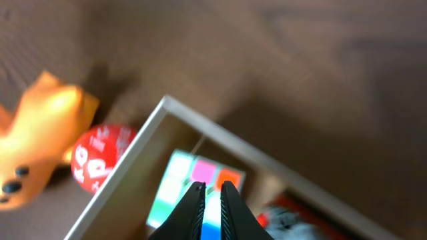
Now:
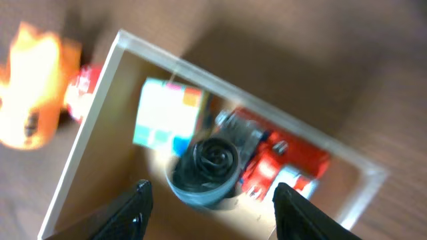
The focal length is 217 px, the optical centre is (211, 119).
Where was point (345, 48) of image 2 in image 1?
[393, 138]
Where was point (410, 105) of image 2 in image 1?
out of view
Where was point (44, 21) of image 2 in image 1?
[66, 73]
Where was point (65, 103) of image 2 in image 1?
[64, 161]
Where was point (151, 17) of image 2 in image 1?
[181, 83]
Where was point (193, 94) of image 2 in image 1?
[233, 174]
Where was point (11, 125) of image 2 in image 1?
out of view
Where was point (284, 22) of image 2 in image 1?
[324, 105]
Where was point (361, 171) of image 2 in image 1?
out of view
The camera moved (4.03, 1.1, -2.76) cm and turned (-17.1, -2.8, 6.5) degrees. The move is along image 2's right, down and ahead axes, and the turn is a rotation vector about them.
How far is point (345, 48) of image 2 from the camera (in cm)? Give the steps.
Match in image 1: (393, 138)
Lens distortion: small
Corrected for the turn = (393, 138) rotated by (17.1, 2.8, -6.5) degrees = (416, 49)
Disparity in x = 416 - 345 = 71 px
Pixels from centre = 416 - 211 = 205 px
Depth = (focal length * move right - pixels from centre * move ahead) / disparity = (217 * 4.03 - 205 * (-2.76)) / 71 = (874.51 - (-565.8)) / 71 = 1440.31 / 71 = 20.3 cm
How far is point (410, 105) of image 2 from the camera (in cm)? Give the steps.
Match in image 1: out of view, so can't triangulate
Estimated depth: about 19.3 cm
